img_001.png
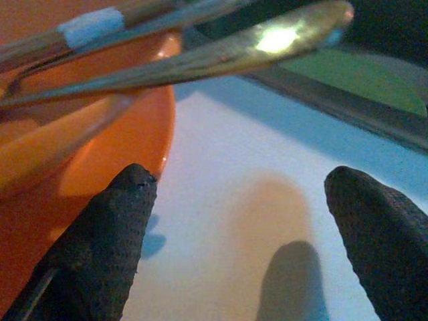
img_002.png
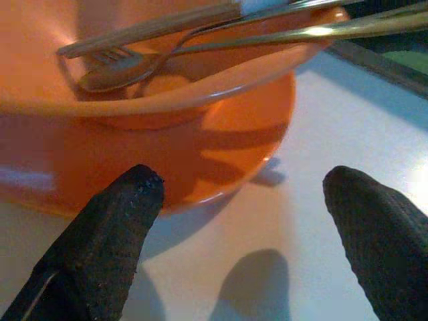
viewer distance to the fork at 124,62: 15.5 centimeters
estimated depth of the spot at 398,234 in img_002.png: 6.5 centimeters
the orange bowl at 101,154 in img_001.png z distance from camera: 13.2 centimeters
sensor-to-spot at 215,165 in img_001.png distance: 13.5 centimeters
